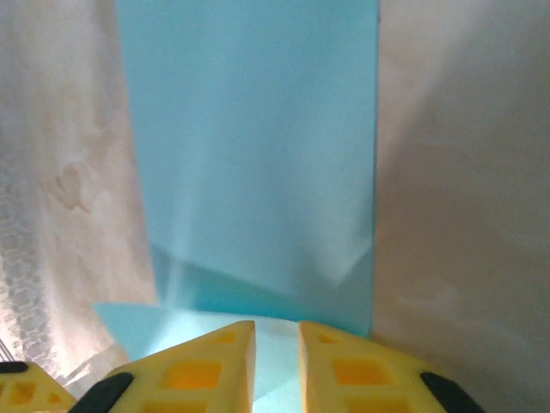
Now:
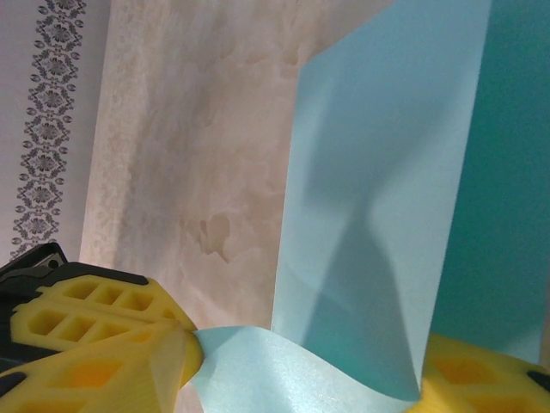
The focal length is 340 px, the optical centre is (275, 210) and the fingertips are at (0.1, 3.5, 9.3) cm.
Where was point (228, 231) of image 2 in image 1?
[79, 181]
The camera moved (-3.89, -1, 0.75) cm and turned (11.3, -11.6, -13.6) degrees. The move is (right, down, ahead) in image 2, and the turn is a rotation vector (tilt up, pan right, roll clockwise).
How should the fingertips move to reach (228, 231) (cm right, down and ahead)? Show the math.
In image 1: (79, 181)
Lens distortion: small
Corrected for the turn = (79, 181) rotated by (-11.3, 11.6, 13.6) degrees = (166, 214)
Disparity in x = 166 − 228 = -62 px
Pixels from centre = 166 − 275 = -109 px
Depth = (focal length × move right − pixels from centre × move ahead) / disparity = (340 × (-3.89) − (-109) × 0.75) / (-62) = (-1322.6 − (-81.75)) / (-62) = -1240.85 / (-62) = 20.0 cm
Right of the camera = (x − centre x) × depth / focal length = (228 − 275) × 20.0 / 340 = -2.8 cm
Down from the camera = (y − centre y) × depth / focal length = (231 − 210) × 20.0 / 340 = 1.2 cm
From the fingertips = (right, down, depth) − fingertips = (-2.8, 1.2, 20.0) − (0.1, 3.5, 9.3) = (-2.9, -2.3, 10.7) cm
Between the fingers? no
